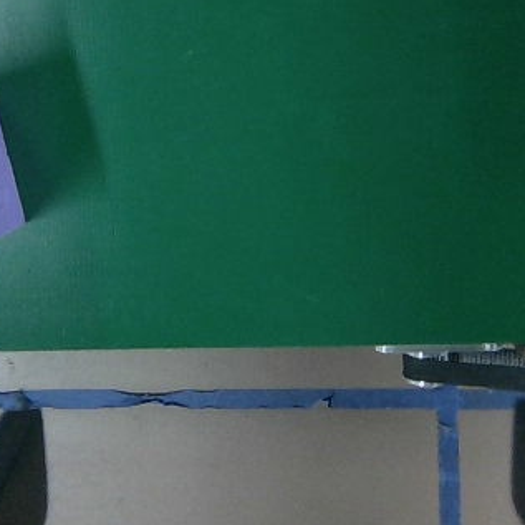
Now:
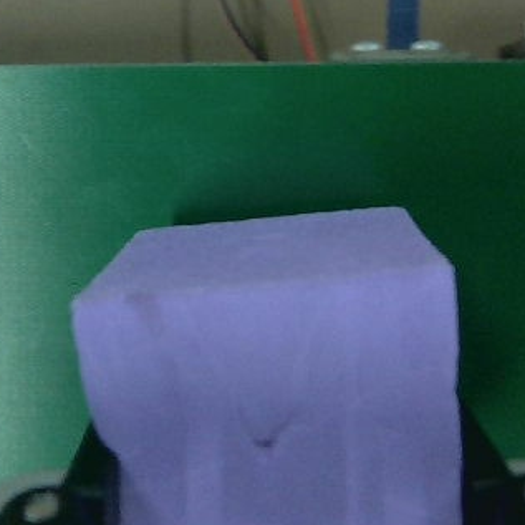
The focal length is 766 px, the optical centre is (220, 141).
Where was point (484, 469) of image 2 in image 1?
on the gripper
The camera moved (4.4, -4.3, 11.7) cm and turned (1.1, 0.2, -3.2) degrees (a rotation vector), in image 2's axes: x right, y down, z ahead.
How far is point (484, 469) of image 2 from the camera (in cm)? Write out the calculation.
Match in image 1: it moves with the camera, so can't triangulate
Depth: about 11.9 cm
